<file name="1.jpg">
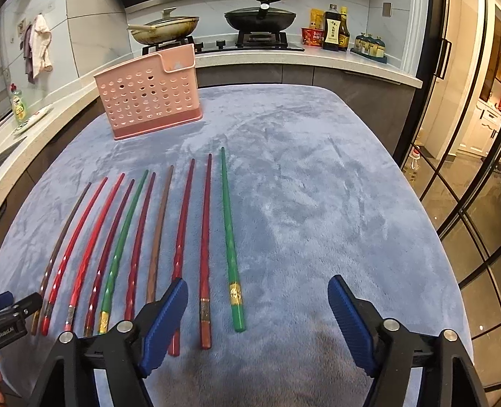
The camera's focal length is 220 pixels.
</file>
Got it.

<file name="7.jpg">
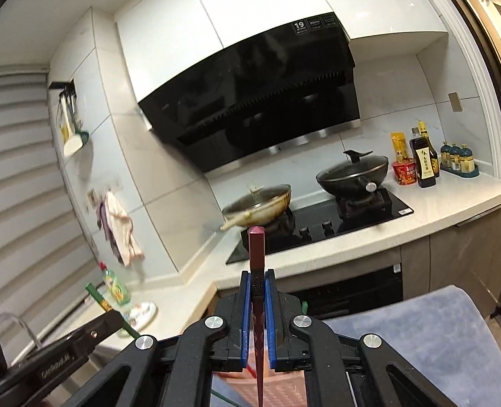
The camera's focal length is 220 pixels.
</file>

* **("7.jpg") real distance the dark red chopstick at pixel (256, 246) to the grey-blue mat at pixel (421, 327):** 46.1 centimetres
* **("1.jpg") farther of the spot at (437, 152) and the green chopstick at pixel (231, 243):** The spot at (437, 152)
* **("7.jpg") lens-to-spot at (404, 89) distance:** 90.6 centimetres
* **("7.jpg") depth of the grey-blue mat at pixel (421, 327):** 30.9 centimetres
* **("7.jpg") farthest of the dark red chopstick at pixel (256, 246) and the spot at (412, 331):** The spot at (412, 331)
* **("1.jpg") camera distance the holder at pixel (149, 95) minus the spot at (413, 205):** 10.7 centimetres
